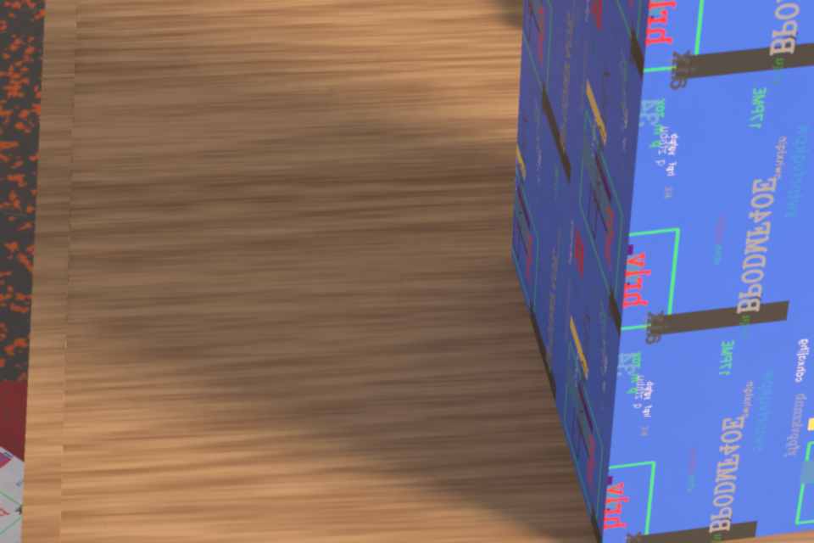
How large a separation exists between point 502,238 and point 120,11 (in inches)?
5.00

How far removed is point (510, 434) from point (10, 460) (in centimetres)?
47.0

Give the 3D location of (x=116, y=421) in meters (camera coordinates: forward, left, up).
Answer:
(0.590, 0.062, -0.032)

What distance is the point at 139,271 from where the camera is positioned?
62.4 cm

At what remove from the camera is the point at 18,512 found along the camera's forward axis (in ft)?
3.300

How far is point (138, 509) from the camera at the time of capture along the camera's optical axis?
0.571 metres

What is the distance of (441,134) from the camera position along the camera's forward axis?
2.168 ft

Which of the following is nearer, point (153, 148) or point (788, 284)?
point (788, 284)

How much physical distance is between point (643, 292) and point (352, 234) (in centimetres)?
13.5

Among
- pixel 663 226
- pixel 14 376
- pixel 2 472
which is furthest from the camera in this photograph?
pixel 14 376

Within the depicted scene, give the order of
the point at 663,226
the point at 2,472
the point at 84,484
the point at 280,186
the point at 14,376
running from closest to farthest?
the point at 663,226 → the point at 84,484 → the point at 280,186 → the point at 2,472 → the point at 14,376

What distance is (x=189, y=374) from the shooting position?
600 millimetres

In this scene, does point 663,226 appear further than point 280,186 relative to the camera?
No

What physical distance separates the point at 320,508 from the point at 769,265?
0.380 feet

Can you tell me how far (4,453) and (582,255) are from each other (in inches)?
20.47

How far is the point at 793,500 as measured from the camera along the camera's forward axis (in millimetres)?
560

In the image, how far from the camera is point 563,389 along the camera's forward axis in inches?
22.94

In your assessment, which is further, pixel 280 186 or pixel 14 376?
pixel 14 376

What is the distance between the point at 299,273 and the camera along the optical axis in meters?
0.624

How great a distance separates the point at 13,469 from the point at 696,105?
58.3cm

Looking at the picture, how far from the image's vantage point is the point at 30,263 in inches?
93.14

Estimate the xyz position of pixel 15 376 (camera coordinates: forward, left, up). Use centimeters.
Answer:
(226.5, 32.3, -8.7)

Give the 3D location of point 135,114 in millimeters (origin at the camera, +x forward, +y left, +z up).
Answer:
(665, 66, 38)
